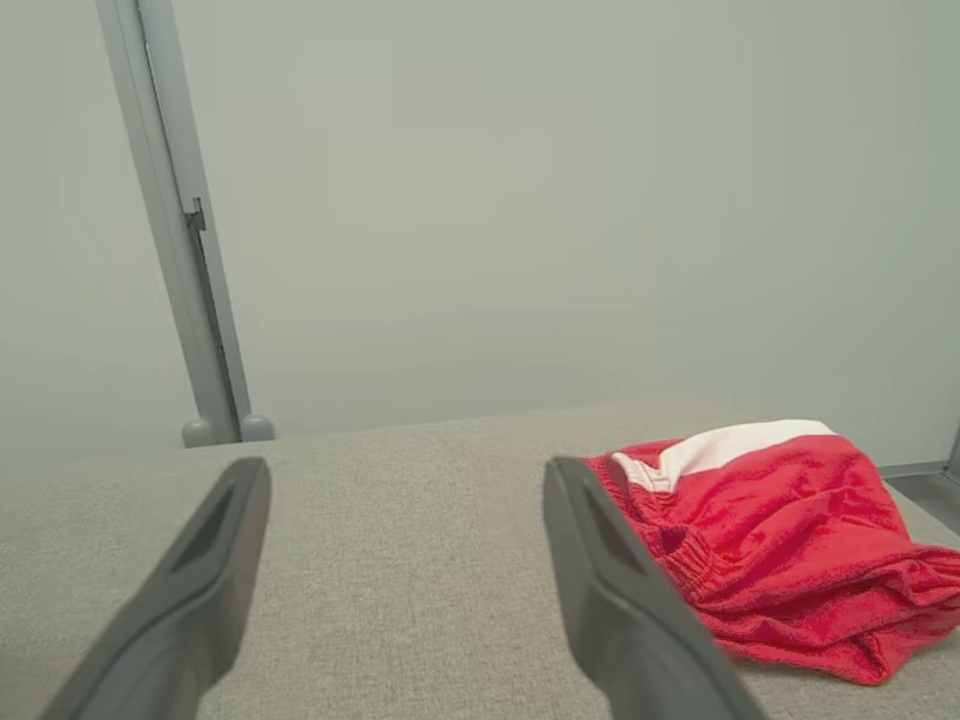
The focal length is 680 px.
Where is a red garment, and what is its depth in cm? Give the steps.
Position in the image: (755, 501)
Endpoints: (716, 430), (899, 667)
Apparent size = sqrt((899 - 716)^2 + (667 - 430)^2) = 299 px
Physical size ≈ 14.3 cm
Depth = focal length * physical size / apparent size = 680 * 14.3 / 299 = 32.5 cm
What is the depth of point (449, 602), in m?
0.33
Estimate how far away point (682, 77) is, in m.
0.69
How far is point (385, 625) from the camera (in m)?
0.32
